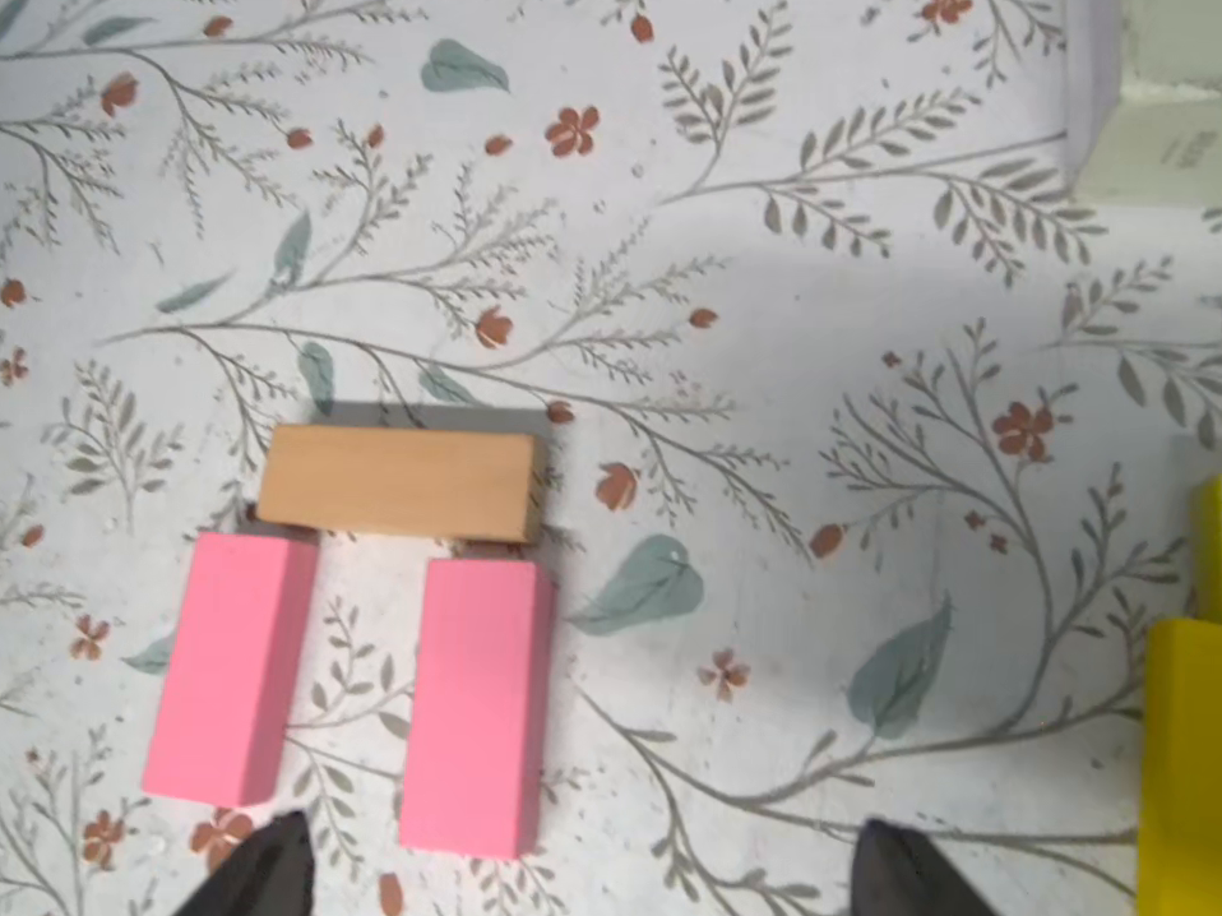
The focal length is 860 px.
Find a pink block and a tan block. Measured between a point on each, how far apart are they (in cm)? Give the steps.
Pink block: pixel (250, 577), depth ~ 22.1 cm
Tan block: pixel (394, 481), depth ~ 22.0 cm
Offset in the image plane ~ 4.4 cm
Depth offset = 22.1 - 22.0 = 0.1 cm
Distance = sqrt(offset in the image plane**2 + depth offset**2) = sqrt(4.4**2 + 0.1**2) = 4.4 cm
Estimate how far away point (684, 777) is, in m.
0.195
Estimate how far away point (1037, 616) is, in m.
0.188
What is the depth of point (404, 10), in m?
0.285
